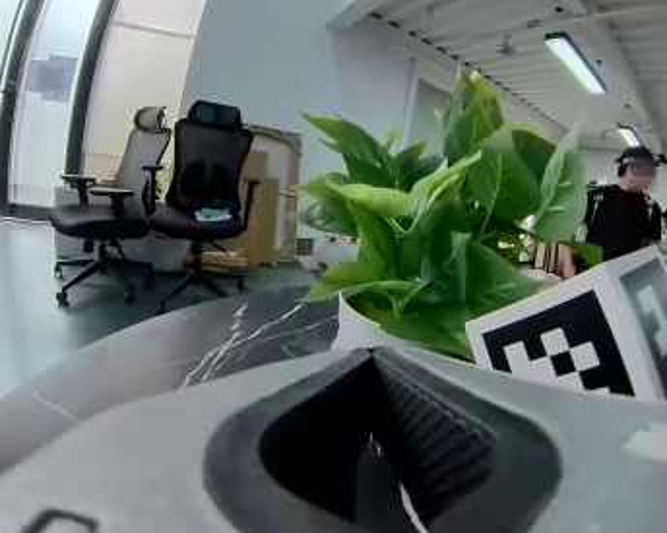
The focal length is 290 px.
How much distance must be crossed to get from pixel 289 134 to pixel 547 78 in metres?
3.344

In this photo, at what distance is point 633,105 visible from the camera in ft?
7.712

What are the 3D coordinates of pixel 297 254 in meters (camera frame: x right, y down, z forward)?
(-0.370, -0.116, 3.026)

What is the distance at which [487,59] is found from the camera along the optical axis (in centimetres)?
268.2

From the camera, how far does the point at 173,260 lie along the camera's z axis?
213.9 cm

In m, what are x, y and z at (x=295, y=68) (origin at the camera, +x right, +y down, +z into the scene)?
(-0.416, -1.879, 2.419)

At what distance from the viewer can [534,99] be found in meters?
3.443

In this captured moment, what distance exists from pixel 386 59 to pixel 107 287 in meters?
3.348

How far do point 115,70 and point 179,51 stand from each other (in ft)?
2.070

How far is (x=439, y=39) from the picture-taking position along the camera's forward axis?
257.0 cm

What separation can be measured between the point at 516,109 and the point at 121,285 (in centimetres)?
537.2

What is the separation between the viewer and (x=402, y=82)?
9.522 feet

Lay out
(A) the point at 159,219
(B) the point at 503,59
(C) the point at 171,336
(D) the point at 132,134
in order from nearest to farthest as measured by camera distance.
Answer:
1. (C) the point at 171,336
2. (A) the point at 159,219
3. (D) the point at 132,134
4. (B) the point at 503,59

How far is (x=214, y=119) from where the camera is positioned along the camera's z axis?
5.764 ft

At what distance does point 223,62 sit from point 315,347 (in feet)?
9.229

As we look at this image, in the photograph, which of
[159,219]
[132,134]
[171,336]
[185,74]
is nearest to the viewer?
[171,336]

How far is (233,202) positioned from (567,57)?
2.962m

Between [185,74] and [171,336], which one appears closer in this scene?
[171,336]

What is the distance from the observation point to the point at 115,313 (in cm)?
147.1

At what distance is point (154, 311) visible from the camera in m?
1.591

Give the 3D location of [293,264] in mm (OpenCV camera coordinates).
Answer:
(-378, -15, 2808)

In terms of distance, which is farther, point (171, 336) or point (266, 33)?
point (266, 33)

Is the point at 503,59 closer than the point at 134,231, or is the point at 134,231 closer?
the point at 134,231
